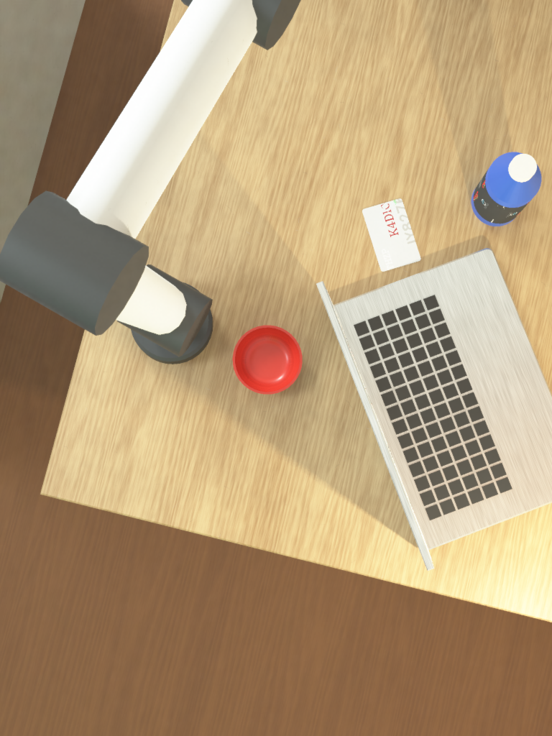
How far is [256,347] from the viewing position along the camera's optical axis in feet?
4.548

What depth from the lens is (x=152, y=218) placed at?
4.623 feet

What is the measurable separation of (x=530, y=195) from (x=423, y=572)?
0.481 m

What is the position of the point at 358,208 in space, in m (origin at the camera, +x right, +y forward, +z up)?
(0.107, 1.412, 0.208)

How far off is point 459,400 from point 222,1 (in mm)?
648

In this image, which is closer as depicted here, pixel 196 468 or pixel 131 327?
pixel 131 327

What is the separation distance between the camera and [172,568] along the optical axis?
1.980 metres

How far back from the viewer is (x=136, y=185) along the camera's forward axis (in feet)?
2.713

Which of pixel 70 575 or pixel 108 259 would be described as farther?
pixel 70 575

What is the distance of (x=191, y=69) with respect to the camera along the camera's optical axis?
0.867 m

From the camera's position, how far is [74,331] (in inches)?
79.88

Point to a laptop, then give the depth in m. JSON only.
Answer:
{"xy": [451, 396], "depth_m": 1.372}

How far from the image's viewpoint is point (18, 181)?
1.960 meters

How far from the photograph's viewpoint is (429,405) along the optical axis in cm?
137.0

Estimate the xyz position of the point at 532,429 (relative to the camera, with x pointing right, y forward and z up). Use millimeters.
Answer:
(322, 1368, -77)

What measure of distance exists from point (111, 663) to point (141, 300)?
1.166 m

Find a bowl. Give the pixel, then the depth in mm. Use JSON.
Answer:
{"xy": [267, 359], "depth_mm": 1385}

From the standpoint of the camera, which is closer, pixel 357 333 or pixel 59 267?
pixel 59 267

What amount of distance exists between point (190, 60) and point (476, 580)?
2.546ft
